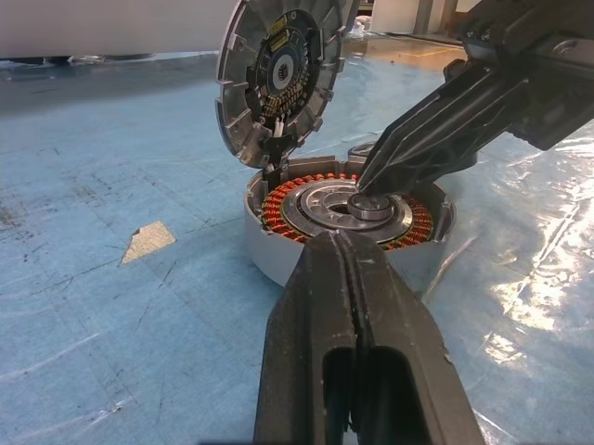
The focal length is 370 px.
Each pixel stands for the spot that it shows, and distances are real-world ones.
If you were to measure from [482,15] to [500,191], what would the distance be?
5.36 inches

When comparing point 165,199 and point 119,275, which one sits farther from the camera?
point 165,199

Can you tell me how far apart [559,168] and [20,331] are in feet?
1.15

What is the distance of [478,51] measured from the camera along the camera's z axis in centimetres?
14.7

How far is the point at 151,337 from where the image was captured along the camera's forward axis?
13.4 cm

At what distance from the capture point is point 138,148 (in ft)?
0.94

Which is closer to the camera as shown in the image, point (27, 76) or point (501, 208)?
point (501, 208)

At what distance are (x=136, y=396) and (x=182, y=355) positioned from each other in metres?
0.02

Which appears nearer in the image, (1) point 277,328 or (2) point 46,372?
(1) point 277,328

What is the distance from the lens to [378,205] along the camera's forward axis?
0.16 m

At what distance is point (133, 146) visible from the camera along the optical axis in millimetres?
290

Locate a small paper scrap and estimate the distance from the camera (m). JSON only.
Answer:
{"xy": [148, 241], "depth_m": 0.185}

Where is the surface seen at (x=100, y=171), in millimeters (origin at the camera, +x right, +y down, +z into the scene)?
(-136, -36, 252)

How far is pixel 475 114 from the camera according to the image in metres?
0.14

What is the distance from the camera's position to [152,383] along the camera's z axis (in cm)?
11.9

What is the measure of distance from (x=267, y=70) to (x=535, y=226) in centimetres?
17.2

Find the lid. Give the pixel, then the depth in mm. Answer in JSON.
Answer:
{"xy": [278, 73], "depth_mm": 170}

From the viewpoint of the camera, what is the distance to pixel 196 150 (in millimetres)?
287

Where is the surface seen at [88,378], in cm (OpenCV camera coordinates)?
(-6.9, 5.1, 11.9)
